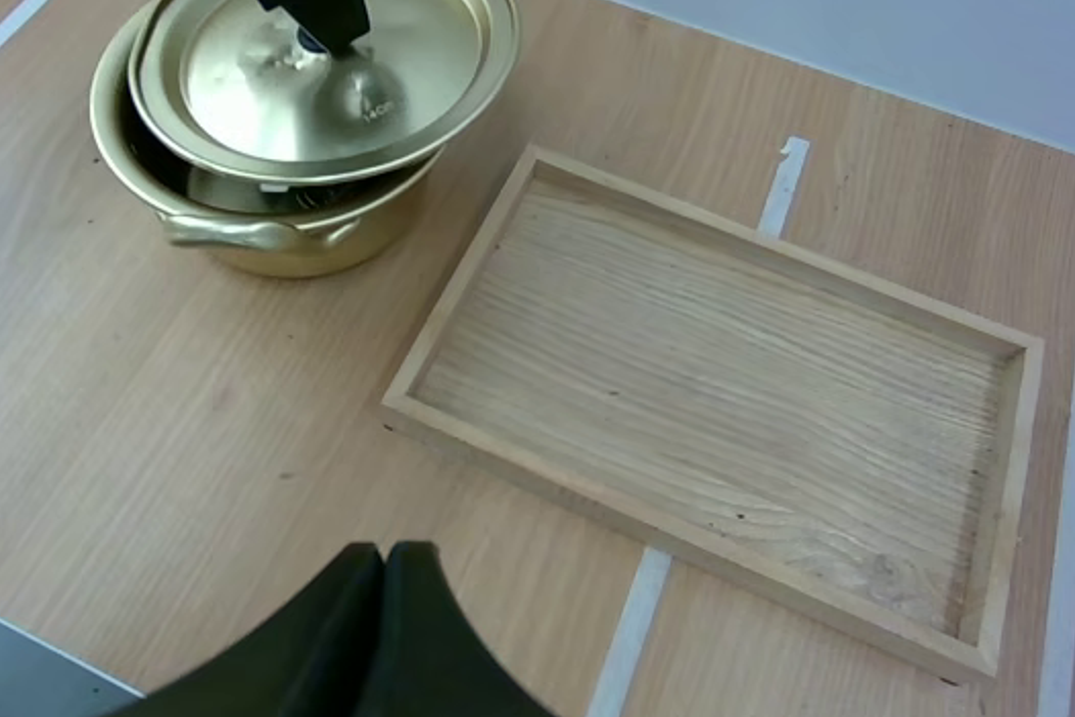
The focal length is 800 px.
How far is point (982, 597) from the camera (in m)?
0.31
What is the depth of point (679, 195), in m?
0.42
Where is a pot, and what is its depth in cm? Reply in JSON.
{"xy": [240, 223], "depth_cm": 30.8}
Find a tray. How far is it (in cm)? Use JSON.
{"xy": [720, 378], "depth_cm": 36.4}
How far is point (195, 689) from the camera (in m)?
0.07
